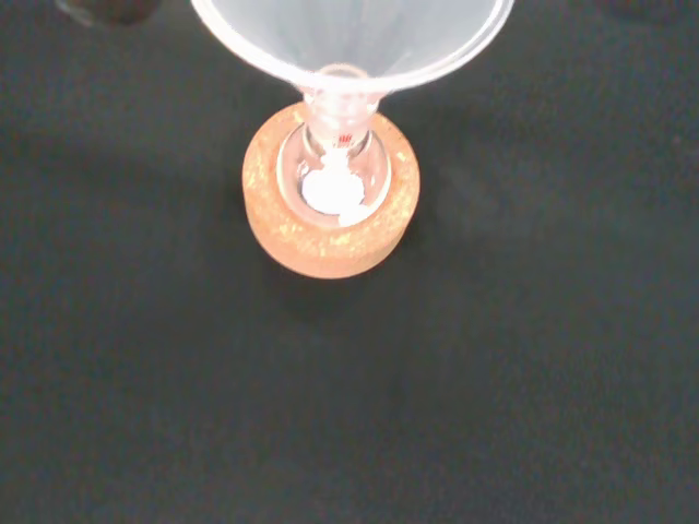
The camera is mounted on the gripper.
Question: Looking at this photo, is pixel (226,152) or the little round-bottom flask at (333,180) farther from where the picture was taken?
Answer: Pixel (226,152).

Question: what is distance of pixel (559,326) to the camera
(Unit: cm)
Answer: 31.4 centimeters.

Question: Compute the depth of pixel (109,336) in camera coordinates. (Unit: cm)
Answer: 29.1 centimeters.

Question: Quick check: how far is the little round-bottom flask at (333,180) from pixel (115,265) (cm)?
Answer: 10.7 centimeters.

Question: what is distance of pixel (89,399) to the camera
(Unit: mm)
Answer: 282 millimeters.

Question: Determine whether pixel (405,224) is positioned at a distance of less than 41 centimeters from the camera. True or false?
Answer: True.

